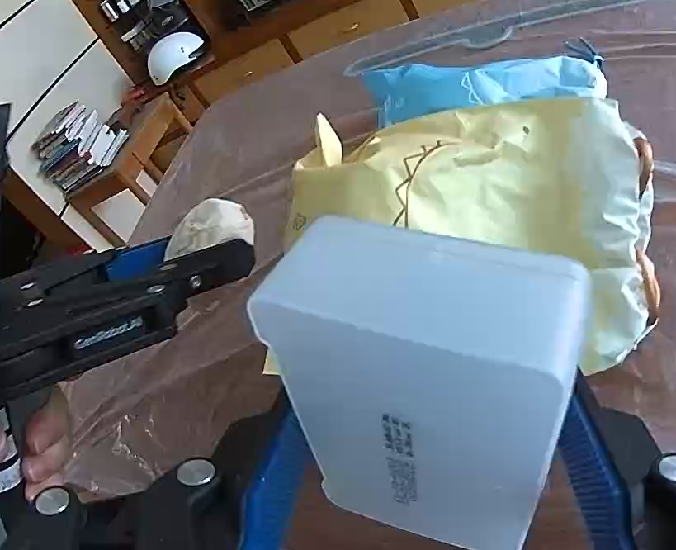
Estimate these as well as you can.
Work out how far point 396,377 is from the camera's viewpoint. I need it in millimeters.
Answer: 80
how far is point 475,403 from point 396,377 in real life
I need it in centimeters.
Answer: 1.3
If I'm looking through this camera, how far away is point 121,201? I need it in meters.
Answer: 1.952
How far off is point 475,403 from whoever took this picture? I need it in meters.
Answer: 0.077
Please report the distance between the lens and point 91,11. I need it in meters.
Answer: 1.961
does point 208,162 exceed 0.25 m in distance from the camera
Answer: yes
